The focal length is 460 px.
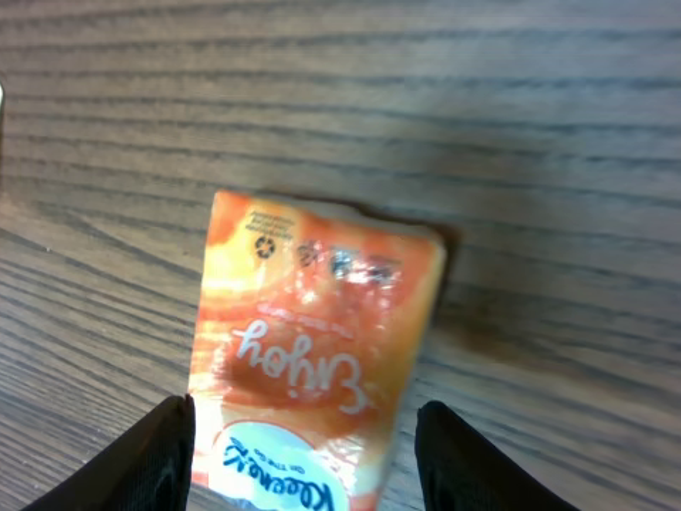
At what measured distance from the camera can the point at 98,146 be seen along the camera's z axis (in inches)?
5.35

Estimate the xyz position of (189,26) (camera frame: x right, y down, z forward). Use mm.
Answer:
(-42, -63, 123)

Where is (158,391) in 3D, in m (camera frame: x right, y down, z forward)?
(-0.058, 0.043, 0.143)

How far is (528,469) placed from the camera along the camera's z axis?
0.385 feet

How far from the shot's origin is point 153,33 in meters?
0.13

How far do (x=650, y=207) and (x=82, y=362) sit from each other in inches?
6.57

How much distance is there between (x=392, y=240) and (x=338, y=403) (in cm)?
3.6

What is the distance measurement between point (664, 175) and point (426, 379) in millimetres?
70

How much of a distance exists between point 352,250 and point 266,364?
31 millimetres

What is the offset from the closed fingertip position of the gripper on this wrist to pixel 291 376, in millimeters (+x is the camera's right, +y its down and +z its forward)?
(-4, -9, 3)

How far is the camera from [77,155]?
0.14m

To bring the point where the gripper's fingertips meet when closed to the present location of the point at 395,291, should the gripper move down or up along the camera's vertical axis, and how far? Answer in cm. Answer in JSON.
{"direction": "up", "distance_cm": 2.7}

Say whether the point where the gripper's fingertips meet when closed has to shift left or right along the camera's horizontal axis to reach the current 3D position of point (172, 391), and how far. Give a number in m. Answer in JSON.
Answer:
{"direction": "left", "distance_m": 0.046}

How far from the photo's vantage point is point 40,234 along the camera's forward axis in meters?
0.15

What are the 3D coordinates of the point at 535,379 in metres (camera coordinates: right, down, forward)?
(0.047, 0.030, 0.114)

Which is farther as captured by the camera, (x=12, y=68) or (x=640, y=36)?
(x=12, y=68)

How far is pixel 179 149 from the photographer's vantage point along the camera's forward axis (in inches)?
5.08

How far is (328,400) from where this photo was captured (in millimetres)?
96

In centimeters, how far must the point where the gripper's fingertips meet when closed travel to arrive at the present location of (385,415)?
1.6

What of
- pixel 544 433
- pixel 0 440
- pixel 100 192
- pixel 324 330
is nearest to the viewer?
pixel 324 330

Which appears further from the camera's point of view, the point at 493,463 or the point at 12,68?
the point at 12,68

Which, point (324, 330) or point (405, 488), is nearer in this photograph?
point (324, 330)

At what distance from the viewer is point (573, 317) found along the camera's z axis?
0.11 m

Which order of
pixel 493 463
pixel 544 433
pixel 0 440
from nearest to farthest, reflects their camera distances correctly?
1. pixel 493 463
2. pixel 544 433
3. pixel 0 440

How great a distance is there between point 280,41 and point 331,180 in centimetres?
3.8

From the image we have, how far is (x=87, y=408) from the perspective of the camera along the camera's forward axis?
0.496 feet
